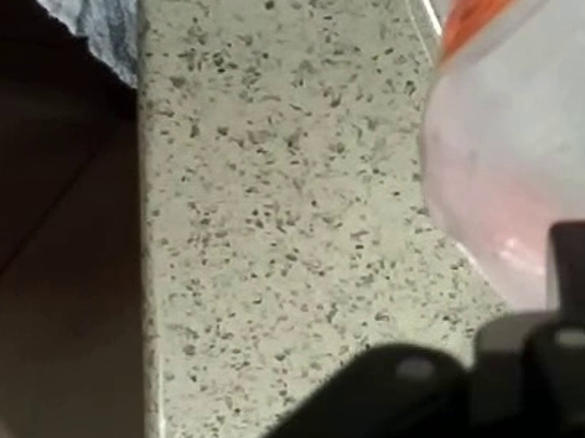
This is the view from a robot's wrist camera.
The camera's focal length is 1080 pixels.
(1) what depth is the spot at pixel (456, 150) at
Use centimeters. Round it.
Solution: Roughly 20 cm from the viewpoint.
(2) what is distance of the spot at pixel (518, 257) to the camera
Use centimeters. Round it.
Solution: 19 cm from the camera.
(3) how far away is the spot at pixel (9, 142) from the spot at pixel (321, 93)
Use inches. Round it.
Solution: Approximately 32 in.
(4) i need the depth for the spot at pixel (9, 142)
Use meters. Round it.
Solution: The camera is 1.19 m from the spot at pixel (9, 142).
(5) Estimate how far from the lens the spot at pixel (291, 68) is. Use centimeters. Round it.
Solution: It's roughly 44 cm from the lens.
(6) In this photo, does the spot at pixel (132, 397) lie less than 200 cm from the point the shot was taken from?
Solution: Yes
